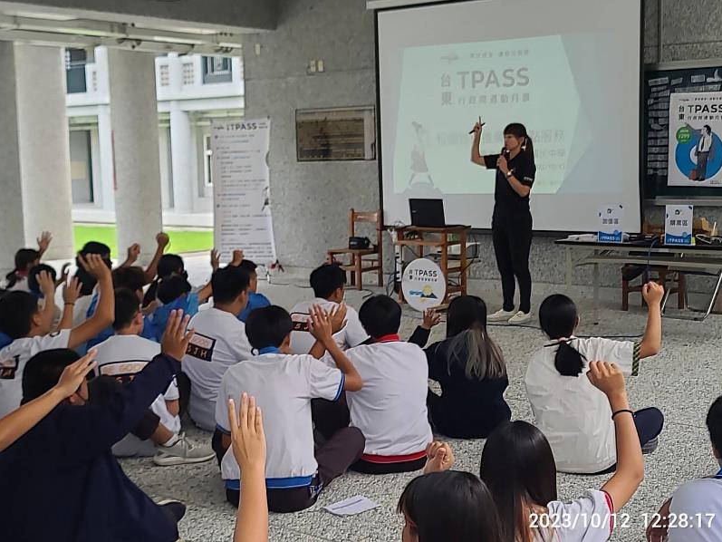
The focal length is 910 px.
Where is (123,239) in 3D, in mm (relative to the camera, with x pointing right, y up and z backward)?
(-2909, 383, -11158)

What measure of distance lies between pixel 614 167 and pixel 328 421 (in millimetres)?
4230

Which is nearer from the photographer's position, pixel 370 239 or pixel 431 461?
pixel 431 461

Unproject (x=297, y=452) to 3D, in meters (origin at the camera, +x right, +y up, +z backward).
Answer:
(-0.21, -0.61, -3.08)

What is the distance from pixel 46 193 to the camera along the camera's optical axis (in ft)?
38.3

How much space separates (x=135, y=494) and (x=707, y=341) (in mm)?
4283

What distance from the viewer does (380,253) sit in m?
8.35

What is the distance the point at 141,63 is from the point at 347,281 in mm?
4266

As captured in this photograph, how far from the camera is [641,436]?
353cm

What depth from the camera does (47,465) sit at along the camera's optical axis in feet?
7.61

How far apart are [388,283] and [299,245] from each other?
1.59 meters

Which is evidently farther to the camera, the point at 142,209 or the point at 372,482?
the point at 142,209

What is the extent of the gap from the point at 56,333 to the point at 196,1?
5.83 m

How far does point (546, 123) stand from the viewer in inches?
296

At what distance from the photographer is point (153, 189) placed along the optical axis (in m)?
11.1

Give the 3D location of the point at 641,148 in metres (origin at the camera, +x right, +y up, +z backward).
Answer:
(2.16, 0.95, -7.01)

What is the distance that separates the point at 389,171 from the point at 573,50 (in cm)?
206

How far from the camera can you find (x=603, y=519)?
187cm

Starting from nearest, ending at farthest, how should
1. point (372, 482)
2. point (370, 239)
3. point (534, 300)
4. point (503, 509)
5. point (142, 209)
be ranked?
point (503, 509)
point (372, 482)
point (534, 300)
point (370, 239)
point (142, 209)

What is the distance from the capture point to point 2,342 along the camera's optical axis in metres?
3.64

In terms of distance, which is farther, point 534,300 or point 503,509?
point 534,300

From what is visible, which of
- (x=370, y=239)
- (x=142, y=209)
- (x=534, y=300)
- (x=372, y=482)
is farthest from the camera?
(x=142, y=209)

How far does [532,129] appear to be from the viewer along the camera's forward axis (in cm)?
759
